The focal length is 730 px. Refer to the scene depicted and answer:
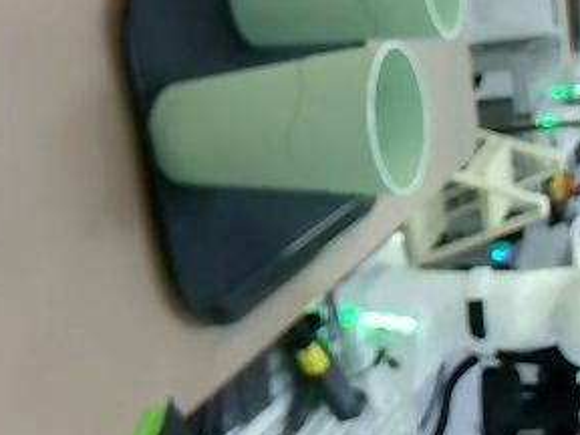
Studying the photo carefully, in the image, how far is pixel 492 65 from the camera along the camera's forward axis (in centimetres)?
229.3

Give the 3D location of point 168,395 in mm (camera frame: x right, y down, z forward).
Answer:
(-82, 121, 480)

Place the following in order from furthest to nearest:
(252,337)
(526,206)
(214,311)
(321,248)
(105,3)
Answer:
(526,206) → (321,248) → (252,337) → (214,311) → (105,3)

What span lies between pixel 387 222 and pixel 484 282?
0.241 meters

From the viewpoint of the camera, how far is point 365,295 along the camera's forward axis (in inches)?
40.93

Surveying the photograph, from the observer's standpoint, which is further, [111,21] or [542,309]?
[542,309]

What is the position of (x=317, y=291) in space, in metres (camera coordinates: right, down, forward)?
(0.024, 0.067, 0.664)

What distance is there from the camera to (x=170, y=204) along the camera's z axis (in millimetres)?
470

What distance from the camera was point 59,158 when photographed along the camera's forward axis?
15.65 inches

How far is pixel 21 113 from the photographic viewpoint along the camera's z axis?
1.216 feet

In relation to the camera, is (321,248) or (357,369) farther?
(357,369)

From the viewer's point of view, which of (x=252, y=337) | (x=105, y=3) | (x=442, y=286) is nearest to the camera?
(x=105, y=3)

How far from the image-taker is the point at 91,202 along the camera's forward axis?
420 millimetres

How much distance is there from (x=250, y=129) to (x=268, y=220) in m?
0.175

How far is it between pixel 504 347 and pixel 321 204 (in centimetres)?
42.9

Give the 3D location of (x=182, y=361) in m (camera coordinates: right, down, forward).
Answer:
(-0.074, 0.100, 0.496)

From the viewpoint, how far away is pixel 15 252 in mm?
371

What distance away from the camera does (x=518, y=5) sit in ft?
7.195

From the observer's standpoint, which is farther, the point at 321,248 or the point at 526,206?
the point at 526,206

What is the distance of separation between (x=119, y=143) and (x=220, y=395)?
39.8 cm

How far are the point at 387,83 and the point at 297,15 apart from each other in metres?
0.107

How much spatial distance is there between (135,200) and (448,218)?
1797mm

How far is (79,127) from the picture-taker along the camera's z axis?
41.0cm
